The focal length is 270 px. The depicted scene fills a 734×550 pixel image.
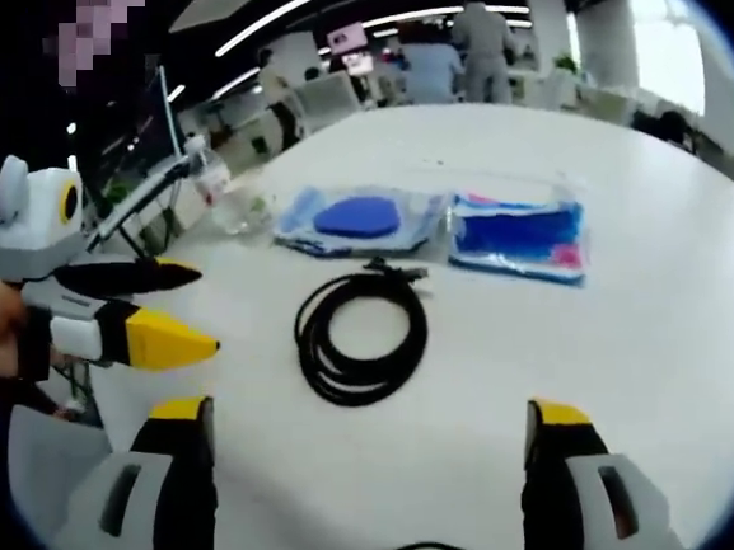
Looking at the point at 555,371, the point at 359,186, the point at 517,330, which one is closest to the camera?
the point at 555,371

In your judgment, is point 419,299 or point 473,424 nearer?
point 473,424

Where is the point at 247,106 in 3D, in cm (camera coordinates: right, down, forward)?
(-214.5, -308.4, 383.4)

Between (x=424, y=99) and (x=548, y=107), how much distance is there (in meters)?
1.304

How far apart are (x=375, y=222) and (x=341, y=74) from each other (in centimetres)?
174.1

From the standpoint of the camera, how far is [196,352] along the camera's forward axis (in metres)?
0.107

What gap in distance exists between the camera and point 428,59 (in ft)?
5.773

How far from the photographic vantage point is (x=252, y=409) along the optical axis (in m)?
0.182

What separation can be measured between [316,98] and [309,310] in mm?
1976

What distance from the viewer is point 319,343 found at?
0.205 m

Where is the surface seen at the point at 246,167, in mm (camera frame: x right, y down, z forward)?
(-1915, -1739, 3754)

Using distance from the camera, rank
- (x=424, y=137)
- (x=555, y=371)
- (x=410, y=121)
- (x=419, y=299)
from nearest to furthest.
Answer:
(x=555, y=371) → (x=419, y=299) → (x=424, y=137) → (x=410, y=121)

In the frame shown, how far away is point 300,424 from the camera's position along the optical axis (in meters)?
0.166

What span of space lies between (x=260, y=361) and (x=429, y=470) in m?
0.163

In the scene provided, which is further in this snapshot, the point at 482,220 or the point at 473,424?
the point at 482,220

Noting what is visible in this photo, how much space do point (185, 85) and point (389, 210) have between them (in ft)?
18.240

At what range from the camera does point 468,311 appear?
20.1 cm

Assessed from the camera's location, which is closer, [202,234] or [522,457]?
[522,457]

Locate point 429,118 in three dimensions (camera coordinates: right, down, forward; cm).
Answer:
(17.3, -43.7, 64.8)

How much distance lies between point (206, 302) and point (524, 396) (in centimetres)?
34.6

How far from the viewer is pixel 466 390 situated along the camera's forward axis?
157 millimetres

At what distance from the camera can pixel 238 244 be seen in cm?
38.0

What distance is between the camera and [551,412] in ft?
0.243
